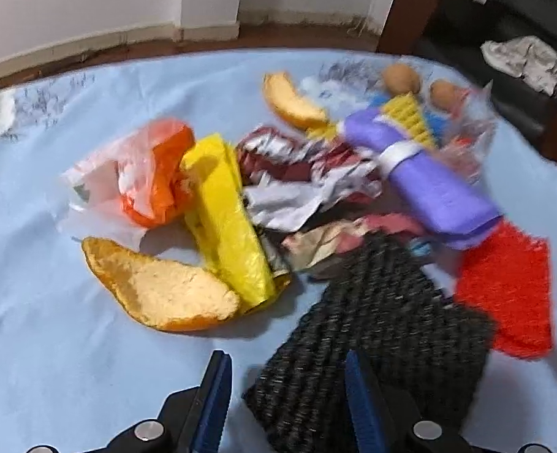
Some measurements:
Q1. Estimate how far from the lens the yellow wrapper @ <226, 220> is.
A1. 159 millimeters

Q2. If you stretched a string from the orange bag @ <152, 178> straight to the purple roll @ <434, 190>, how long would it be?
A2. 121 millimeters

Q3. Now find how far the orange peel @ <165, 288> is from the yellow wrapper @ <226, 220>.
A3. 39 millimeters

Q4. What's the camera depth reading for the orange bag @ <152, 178>?
A4. 140 millimeters

Q5. If I'm looking through this camera, how far away is the purple roll @ <434, 190>?
A5. 160 millimeters

Q6. Camera-wise, the point at <411, 6> or the orange peel @ <165, 288>, which is closer?
A6. the orange peel @ <165, 288>

Q7. Could you estimate how far the blue-clothed table @ <11, 349> is from the camera?
A7. 123 millimeters

